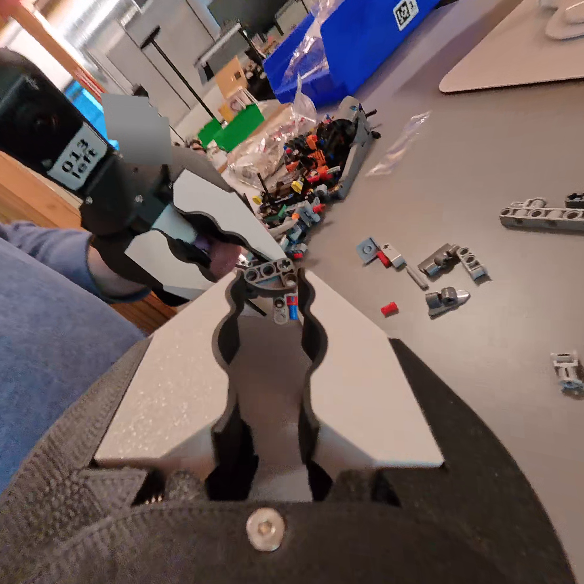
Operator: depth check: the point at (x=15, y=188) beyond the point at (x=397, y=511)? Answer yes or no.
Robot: Yes.
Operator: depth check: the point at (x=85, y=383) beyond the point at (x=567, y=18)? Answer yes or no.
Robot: No.
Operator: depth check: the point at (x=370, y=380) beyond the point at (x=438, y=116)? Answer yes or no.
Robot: No.
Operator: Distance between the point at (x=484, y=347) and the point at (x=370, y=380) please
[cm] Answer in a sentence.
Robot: From the point at (x=484, y=347) to the point at (x=370, y=380) it is 11.8 centimeters.
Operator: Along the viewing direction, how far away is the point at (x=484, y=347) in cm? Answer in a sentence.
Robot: The point at (x=484, y=347) is at a depth of 17.1 centimeters.
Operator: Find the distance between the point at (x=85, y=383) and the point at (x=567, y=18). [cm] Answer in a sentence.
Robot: The actual distance between the point at (x=85, y=383) and the point at (x=567, y=18) is close to 45.8 centimeters.
